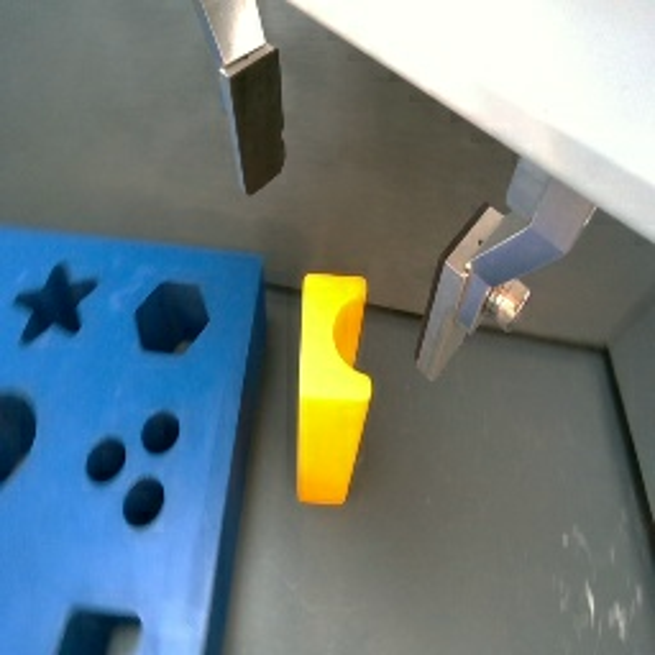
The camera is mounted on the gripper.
I'd like to know the width of the block near <333, 397>. Report lengths in mm. Reply in plain English.
Answer:
It measures about 27 millimetres.
What is the distance between the camera and the block near <333, 397>, in mm? Reply in plain English.
Answer:
I'd estimate 157 millimetres.
